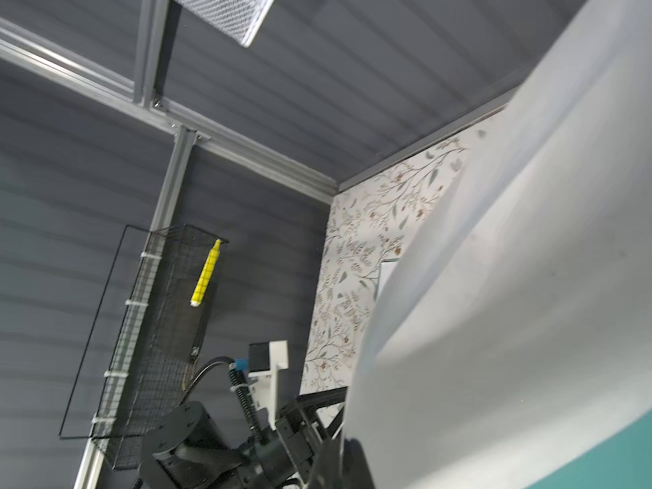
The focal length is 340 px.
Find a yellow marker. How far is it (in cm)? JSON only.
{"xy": [214, 251], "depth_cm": 60.7}
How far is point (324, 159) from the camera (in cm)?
81.8
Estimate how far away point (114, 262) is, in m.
0.648
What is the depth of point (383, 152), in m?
0.744
